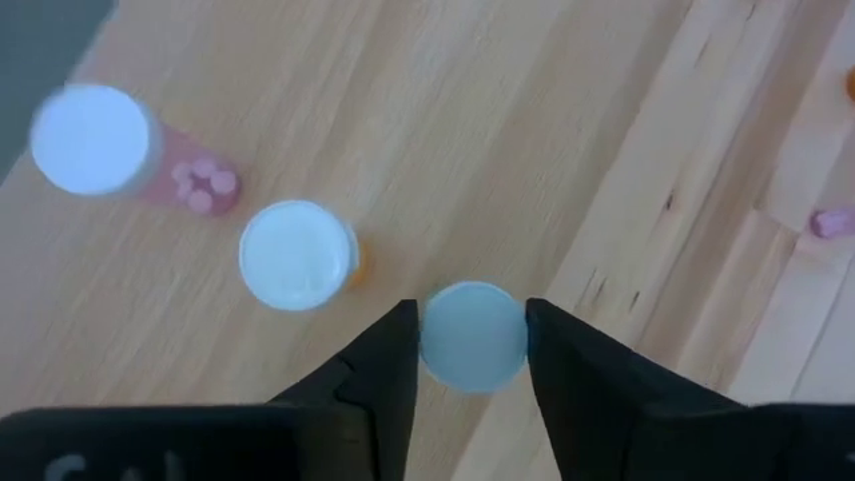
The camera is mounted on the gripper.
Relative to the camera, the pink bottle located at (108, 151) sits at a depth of ninety-nine millimetres.
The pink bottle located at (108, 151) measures twenty-one millimetres across.
